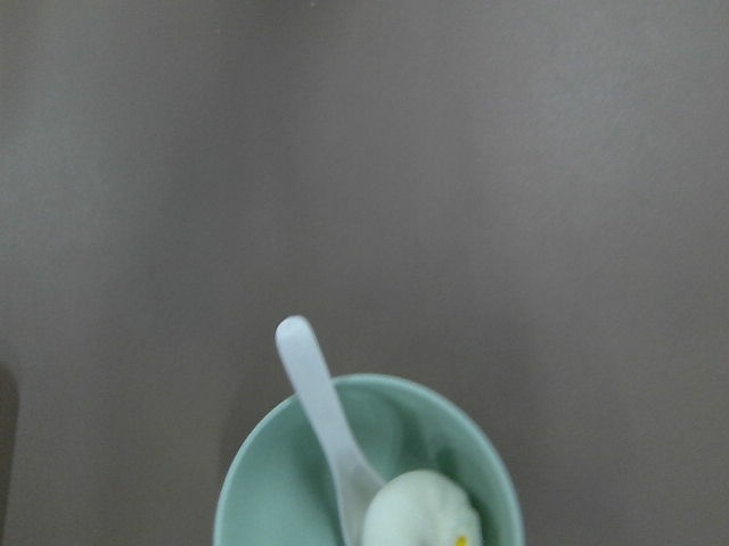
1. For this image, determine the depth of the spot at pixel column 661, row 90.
Somewhere near 306 mm.
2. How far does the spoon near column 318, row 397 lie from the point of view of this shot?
Roughly 247 mm.
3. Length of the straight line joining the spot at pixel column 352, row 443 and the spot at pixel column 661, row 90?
Estimated: 265 mm.
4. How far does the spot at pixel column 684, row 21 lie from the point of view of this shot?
314 mm or so.
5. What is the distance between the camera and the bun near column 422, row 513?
Estimated at 223 mm.
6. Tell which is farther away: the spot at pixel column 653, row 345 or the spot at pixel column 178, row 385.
That would be the spot at pixel column 178, row 385.
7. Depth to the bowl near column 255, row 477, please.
247 mm.
